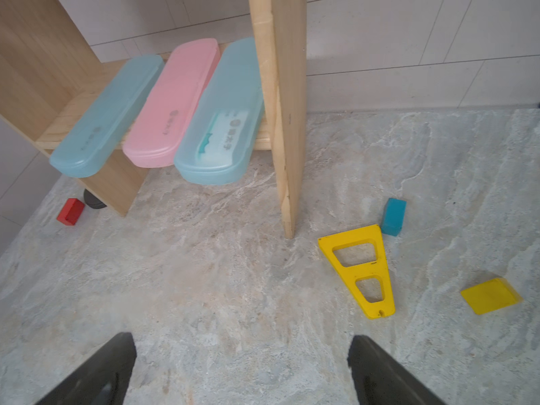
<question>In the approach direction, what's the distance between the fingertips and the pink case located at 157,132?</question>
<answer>About 19.6 centimetres</answer>
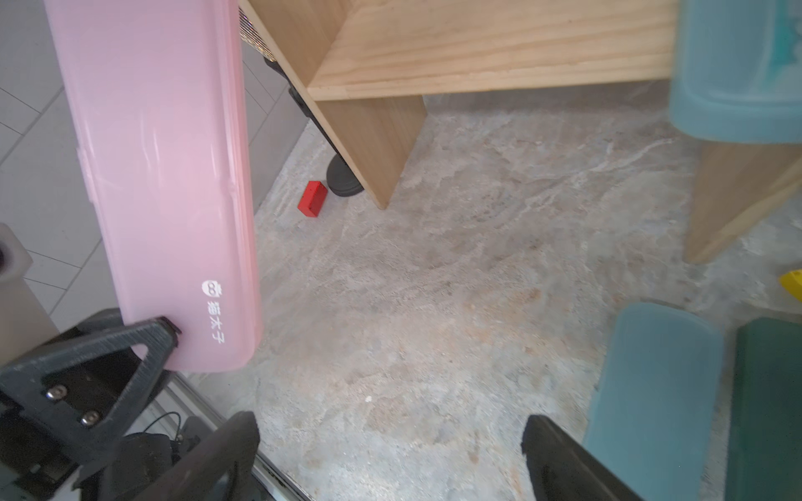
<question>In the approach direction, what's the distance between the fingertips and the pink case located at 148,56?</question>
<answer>About 9.8 centimetres</answer>
